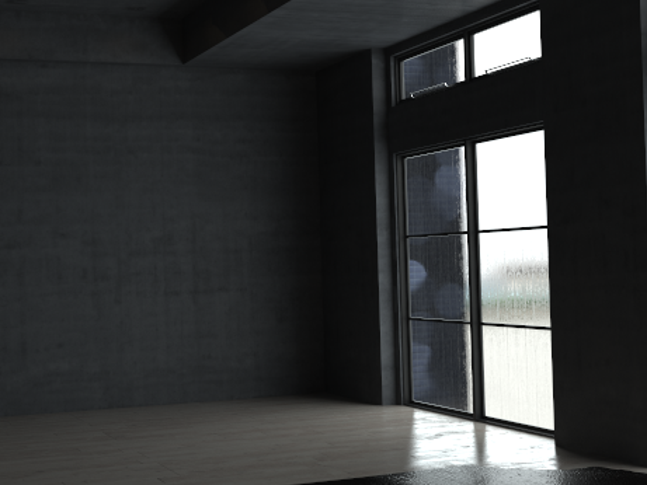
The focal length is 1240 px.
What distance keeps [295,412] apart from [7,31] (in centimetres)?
507

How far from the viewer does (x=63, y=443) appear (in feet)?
36.6

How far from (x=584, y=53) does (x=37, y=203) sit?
660 cm

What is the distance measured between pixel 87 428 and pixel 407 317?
3.49m

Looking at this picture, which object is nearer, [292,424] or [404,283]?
[292,424]

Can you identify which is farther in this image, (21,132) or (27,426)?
(21,132)

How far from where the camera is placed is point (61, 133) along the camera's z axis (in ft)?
44.9

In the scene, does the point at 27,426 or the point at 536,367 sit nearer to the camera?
the point at 536,367

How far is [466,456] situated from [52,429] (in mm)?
4500

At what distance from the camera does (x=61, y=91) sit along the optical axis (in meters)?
13.7

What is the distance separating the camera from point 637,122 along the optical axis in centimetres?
890

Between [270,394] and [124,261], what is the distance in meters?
2.30

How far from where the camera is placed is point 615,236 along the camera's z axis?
30.2ft

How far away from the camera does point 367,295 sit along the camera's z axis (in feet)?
44.4

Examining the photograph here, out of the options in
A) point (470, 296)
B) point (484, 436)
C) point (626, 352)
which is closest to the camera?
point (626, 352)

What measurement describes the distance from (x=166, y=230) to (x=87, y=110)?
5.23 ft

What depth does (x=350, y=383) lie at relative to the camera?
14016 millimetres

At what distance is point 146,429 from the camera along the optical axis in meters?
11.9

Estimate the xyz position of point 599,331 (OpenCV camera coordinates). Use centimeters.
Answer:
(210, 68, 941)

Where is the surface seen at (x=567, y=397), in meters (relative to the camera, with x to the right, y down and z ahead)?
(1.94, 1.23, 9.85)

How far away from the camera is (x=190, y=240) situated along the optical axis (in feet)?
46.5

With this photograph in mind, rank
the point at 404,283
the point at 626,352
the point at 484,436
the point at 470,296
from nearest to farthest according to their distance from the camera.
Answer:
1. the point at 626,352
2. the point at 484,436
3. the point at 470,296
4. the point at 404,283

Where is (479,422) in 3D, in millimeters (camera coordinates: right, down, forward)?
(1456, 1684, 11608)
